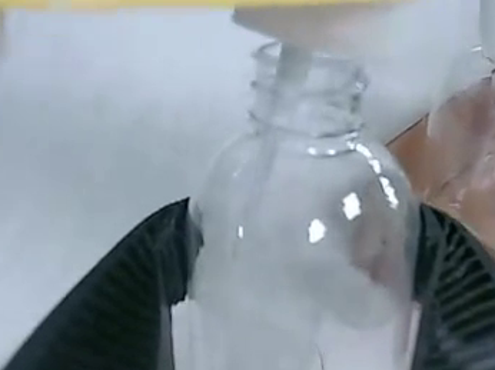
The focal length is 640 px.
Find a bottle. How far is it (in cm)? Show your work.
Position in the image: (305, 217)
Edges: (198, 255), (414, 259)
Size in pixels = sqrt((414 - 198)^2 + (259 - 255)^2) = 216 px
Physical size: about 4.1 cm
Depth = focal length * physical size / size in pixels = 640 * 4.1 / 216 = 12.1 cm
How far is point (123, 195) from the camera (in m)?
0.273
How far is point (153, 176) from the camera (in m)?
0.282
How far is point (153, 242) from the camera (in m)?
0.115
